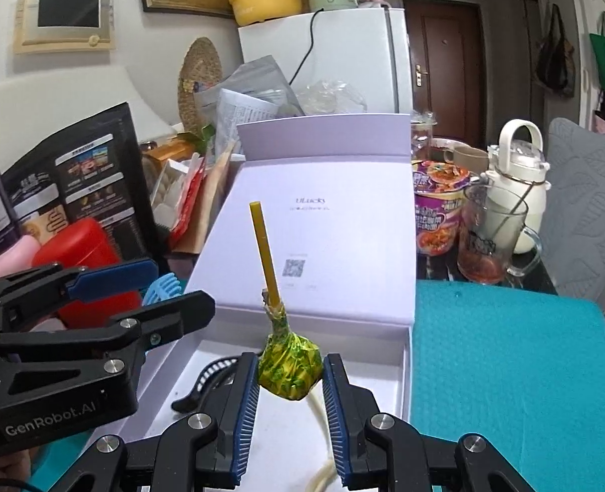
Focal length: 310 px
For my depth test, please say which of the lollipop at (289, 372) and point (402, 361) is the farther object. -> Point (402, 361) is further.
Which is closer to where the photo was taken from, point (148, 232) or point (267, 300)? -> Point (267, 300) is closer.
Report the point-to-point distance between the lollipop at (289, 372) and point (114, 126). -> Around 37.2 cm, point to point.
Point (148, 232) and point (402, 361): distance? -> About 34.2 cm, straight-line.
